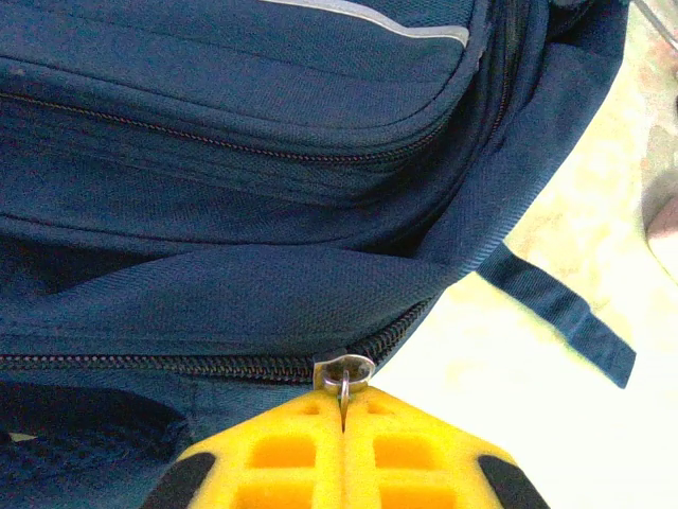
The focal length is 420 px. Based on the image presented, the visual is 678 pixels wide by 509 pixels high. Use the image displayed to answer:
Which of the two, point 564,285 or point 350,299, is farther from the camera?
point 564,285

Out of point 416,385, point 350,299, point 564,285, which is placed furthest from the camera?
point 564,285

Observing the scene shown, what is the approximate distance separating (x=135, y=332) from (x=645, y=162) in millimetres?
340

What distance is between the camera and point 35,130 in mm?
111

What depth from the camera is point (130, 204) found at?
123 millimetres

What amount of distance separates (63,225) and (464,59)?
130 millimetres

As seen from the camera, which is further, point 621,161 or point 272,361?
point 621,161

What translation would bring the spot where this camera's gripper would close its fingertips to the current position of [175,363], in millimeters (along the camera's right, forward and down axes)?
(-40, 2, -4)

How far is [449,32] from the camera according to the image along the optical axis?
13.1 centimetres

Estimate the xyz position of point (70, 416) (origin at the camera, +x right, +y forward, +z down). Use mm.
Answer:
(-90, 137, 54)

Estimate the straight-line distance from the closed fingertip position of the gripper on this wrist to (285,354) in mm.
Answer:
15

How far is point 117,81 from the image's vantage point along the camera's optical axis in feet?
0.343

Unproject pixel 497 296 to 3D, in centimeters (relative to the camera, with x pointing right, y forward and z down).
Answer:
(8.8, 23.1, 2.3)

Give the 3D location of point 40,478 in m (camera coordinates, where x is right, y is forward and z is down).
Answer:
(-0.093, 0.128, 0.070)

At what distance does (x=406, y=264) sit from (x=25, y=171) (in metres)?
0.108

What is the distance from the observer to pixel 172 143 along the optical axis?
0.377 feet

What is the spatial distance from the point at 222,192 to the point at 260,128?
2.5 cm

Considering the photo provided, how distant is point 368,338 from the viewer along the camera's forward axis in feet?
0.315

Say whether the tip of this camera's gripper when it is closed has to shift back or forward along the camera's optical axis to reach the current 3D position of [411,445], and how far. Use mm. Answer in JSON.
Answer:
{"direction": "back", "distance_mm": 24}

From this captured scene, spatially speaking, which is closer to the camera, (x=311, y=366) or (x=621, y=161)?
(x=311, y=366)

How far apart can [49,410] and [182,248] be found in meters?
0.073

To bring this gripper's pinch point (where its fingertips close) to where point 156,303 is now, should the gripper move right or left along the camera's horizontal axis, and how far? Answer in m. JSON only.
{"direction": "left", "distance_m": 0.043}

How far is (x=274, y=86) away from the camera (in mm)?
115

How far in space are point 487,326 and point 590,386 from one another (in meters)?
0.071

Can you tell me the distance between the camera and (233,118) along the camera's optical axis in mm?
110

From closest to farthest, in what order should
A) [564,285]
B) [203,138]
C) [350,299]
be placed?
[350,299]
[203,138]
[564,285]

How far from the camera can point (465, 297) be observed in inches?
8.88
